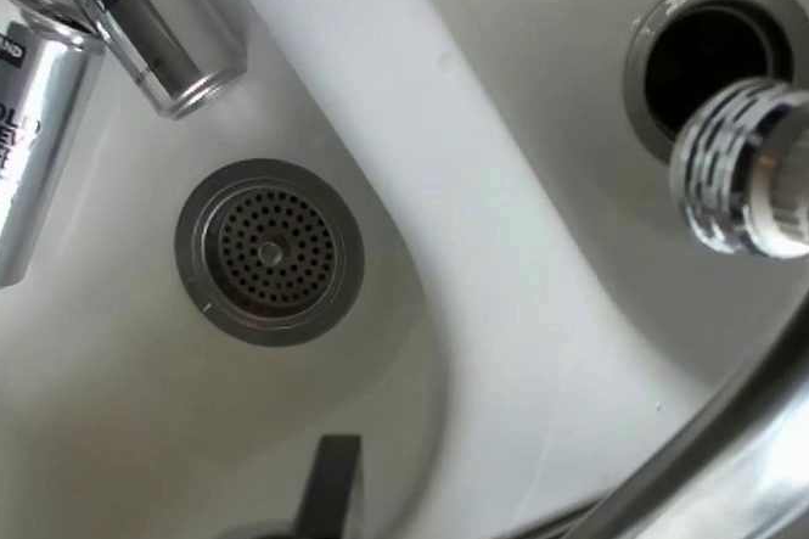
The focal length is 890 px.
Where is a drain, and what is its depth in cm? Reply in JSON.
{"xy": [701, 57], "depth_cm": 54.5}
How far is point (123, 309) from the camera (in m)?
0.554
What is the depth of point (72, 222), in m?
0.535
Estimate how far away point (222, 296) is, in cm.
55.2
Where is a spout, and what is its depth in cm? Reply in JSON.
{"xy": [775, 445], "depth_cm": 15.9}
